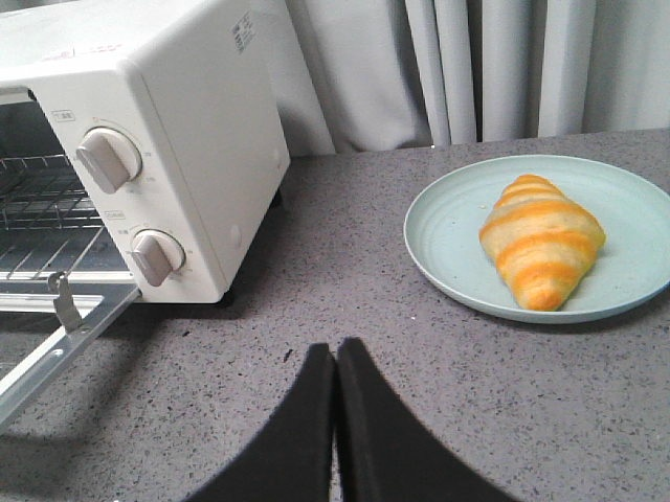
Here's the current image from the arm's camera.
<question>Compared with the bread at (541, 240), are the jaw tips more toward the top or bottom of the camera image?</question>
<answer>The jaw tips are nearer the bottom of the camera image than the bread at (541, 240).</answer>
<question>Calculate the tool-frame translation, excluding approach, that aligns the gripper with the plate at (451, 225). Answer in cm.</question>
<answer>Go 10.2 cm right and 7.3 cm down.</answer>
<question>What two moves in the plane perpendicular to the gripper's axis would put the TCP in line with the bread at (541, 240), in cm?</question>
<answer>Move 14.0 cm right and 5.1 cm down.</answer>
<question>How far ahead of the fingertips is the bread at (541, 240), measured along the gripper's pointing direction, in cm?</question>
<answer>22.5 cm from the fingertips.</answer>
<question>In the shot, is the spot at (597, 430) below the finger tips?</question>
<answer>Yes.</answer>
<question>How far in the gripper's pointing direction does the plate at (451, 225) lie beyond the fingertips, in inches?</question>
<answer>Approximately 12.6 in.</answer>
